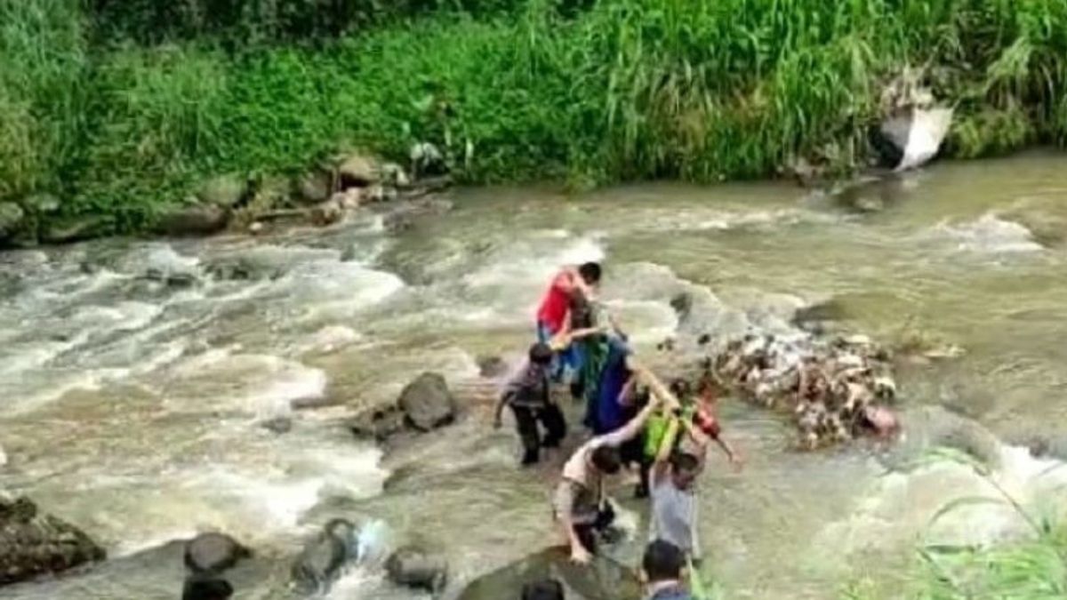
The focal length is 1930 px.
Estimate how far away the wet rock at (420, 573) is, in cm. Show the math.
Edges: (385, 562), (448, 577)
Real size: about 29.9 cm
Size in pixels = sqrt((448 - 385)^2 + (577 - 562)^2) = 65 px
Distance from the camera = focal length * real size / size in pixels = 1930 * 29.9 / 65 = 887.8 cm
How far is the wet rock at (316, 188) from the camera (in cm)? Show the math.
Edges: (294, 186), (332, 186)
Real size: about 30.6 cm
Size in pixels = 332 - 294 = 38 px
Distance from the camera = focal length * real size / size in pixels = 1930 * 30.6 / 38 = 1554.2 cm
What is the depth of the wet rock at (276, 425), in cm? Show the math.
Edges: (259, 424), (292, 424)
Real size: about 18.7 cm
Size in pixels = 292 - 259 = 33 px
Distance from the camera = focal length * real size / size in pixels = 1930 * 18.7 / 33 = 1093.7 cm
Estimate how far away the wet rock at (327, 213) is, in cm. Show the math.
Edges: (311, 220), (343, 205)
Real size: about 27.9 cm
Size in pixels = sqrt((343 - 311)^2 + (220 - 205)^2) = 35 px
Distance from the camera = focal length * real size / size in pixels = 1930 * 27.9 / 35 = 1538.5 cm
